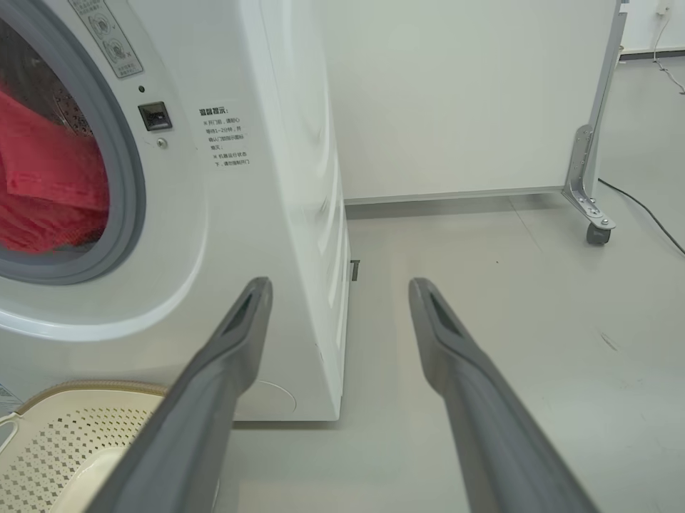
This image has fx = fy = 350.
**From this vantage point, how far off is the spot at (322,371), in mm? Number only.**
422

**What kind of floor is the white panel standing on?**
It stands on a smooth, pale grey floor.

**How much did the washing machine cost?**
Can't tell from the photo.

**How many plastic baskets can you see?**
I can see one plastic basket.

**Give me the range from the camera to the spot at (141,335). I need it in mm. Number only.**
394

**In terms of depth, which comes first from the camera: the castor located at (594,227) or the spot at (103,338)?**
spot at (103,338)

